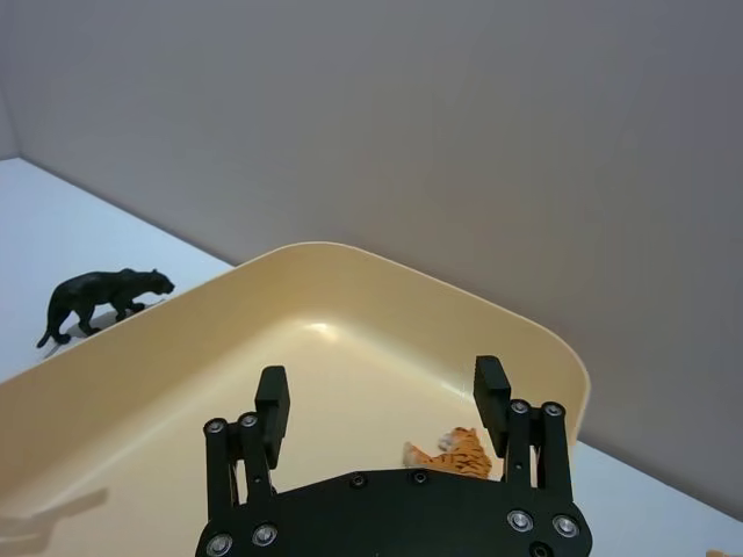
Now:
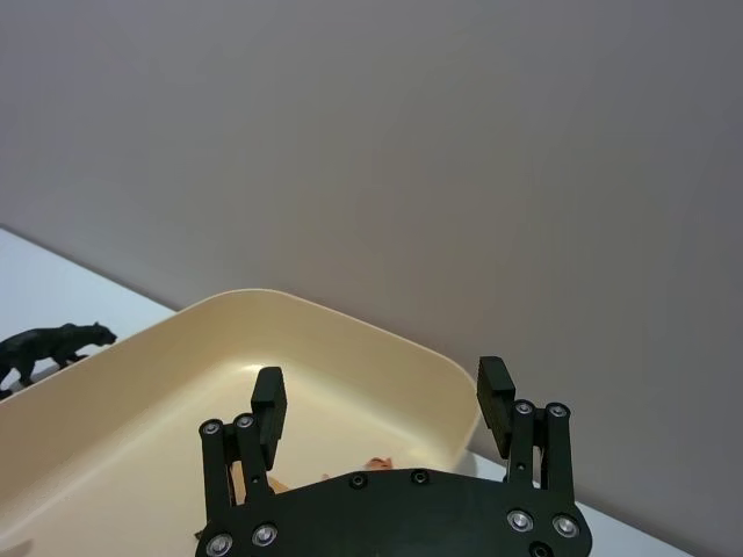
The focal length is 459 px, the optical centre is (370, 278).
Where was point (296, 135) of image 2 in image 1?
[390, 69]
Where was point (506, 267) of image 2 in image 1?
[630, 226]
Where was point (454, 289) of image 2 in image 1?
[559, 250]
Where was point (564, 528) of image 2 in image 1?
on the gripper
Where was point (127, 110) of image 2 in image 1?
[192, 42]
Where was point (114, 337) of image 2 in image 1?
[172, 286]
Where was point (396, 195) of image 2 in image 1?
[504, 140]
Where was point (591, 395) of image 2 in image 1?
[712, 375]
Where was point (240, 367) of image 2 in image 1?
[303, 325]
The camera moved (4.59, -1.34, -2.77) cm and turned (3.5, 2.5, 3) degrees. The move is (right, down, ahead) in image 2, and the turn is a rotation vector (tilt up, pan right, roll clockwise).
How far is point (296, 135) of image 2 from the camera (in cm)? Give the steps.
Match in image 1: (390, 69)
Lens distortion: small
Without the rotation = (390, 69) rotated by (-3.5, -2.5, -3) degrees = (360, 102)
Disparity in x = 360 − 296 = 64 px
Pixels from centre = 360 − 370 = -10 px
Depth = (focal length × move right − pixels from centre × move ahead) / disparity = (459 × 4.59 − (-10) × (-2.77)) / 64 = (2106.81 − 27.7) / 64 = 2079.11 / 64 = 32.5 cm
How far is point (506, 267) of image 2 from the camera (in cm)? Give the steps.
Match in image 1: (630, 226)
Lens distortion: small
Without the rotation = (630, 226) rotated by (-3.5, -2.5, -3) degrees = (601, 242)
Disparity in x = 601 − 506 = 95 px
Pixels from centre = 601 − 370 = 231 px
Depth = (focal length × move right − pixels from centre × move ahead) / disparity = (459 × 4.59 − 231 × (-2.77)) / 95 = (2106.81 − (-639.87)) / 95 = 2746.68 / 95 = 28.9 cm
